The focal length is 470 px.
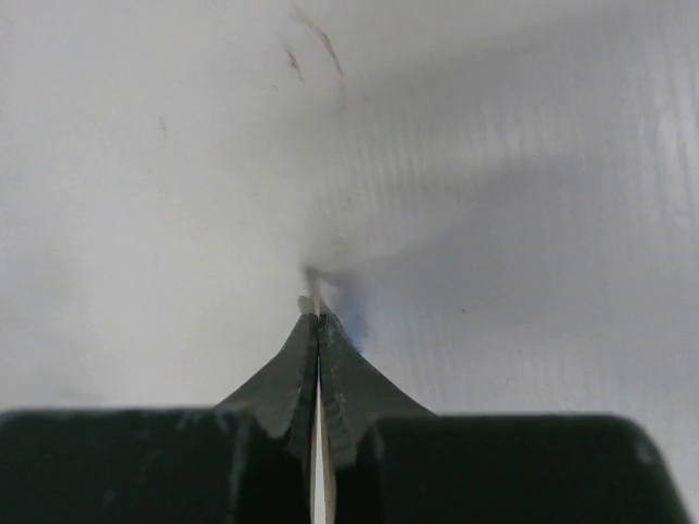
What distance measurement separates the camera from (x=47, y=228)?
281 mm

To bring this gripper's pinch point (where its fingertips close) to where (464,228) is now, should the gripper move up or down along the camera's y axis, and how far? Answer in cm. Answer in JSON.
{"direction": "up", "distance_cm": 3.1}

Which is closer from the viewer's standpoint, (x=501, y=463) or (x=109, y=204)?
(x=501, y=463)

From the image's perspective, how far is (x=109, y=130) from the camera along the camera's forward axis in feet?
0.783

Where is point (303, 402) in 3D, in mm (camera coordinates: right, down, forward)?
(-8, 24, 80)

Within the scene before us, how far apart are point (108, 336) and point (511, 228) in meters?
0.241

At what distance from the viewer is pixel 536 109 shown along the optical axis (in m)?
0.157

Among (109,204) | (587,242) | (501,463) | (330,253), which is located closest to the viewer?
(501,463)

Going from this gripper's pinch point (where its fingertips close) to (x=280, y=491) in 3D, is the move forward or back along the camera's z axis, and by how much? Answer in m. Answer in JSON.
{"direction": "back", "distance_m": 0.097}

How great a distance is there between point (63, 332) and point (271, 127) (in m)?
0.214

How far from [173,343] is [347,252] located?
0.408 feet

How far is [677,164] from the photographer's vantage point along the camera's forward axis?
0.475 ft

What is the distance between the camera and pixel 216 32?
0.199m

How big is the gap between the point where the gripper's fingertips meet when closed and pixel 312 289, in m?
0.061

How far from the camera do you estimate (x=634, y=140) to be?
5.81 inches

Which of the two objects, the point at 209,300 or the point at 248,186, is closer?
the point at 248,186

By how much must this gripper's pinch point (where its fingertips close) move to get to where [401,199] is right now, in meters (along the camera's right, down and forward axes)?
(0.029, -0.043, 0.034)

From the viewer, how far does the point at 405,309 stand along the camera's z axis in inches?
7.60

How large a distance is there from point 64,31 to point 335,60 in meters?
0.159

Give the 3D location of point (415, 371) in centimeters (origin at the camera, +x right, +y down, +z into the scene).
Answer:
(2.7, 4.6, 19.8)

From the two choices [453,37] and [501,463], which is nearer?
[501,463]

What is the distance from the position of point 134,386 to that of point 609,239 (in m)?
0.263

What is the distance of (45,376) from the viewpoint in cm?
32.3

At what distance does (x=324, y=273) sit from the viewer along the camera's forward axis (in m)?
0.205

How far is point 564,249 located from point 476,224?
0.030 meters

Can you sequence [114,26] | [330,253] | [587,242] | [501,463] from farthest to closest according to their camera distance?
[114,26] > [330,253] > [587,242] > [501,463]

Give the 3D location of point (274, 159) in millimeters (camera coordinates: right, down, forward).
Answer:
(-32, -44, 202)
